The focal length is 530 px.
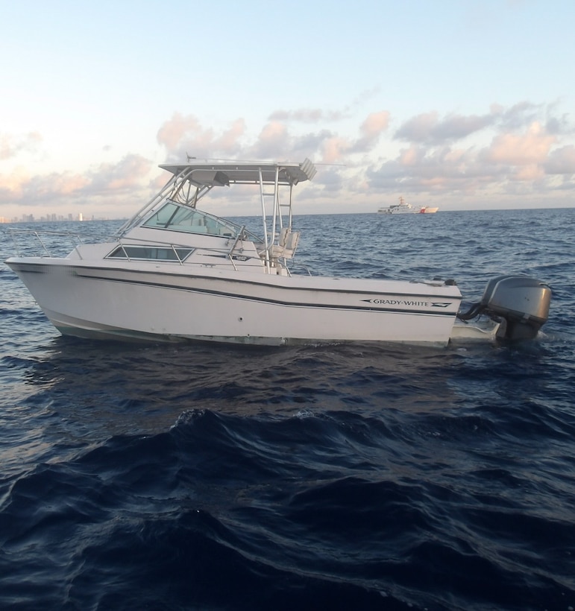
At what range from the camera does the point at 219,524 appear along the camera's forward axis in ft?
12.8

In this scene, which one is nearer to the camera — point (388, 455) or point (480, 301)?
point (388, 455)

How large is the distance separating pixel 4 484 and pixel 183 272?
167 inches

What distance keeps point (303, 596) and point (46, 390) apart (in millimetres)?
4948

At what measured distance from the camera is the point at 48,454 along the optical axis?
5.12 m

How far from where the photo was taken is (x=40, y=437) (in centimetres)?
548

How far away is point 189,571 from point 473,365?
5.80 meters

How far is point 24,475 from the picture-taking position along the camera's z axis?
4652 millimetres

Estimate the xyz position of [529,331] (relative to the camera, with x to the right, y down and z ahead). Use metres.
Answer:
(4.00, 0.43, 8.72)

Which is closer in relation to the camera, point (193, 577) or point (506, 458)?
point (193, 577)

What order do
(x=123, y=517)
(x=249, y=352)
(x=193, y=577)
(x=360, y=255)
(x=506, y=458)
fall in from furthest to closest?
(x=360, y=255)
(x=249, y=352)
(x=506, y=458)
(x=123, y=517)
(x=193, y=577)

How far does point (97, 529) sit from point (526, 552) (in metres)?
3.05

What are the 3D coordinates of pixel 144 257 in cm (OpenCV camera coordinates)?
(-235, -79, 865)

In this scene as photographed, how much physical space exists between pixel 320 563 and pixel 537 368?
5.52 m

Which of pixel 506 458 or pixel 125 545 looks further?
pixel 506 458

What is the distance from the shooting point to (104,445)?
526cm

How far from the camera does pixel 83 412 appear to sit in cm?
616

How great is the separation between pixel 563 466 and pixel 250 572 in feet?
10.5

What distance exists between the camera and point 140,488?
4.50 m

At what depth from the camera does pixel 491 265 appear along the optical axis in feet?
57.6

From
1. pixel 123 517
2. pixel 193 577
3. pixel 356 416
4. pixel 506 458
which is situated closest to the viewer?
pixel 193 577

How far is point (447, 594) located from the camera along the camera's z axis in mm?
3191

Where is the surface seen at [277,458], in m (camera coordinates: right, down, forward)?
(-0.10, 1.46, 5.02)
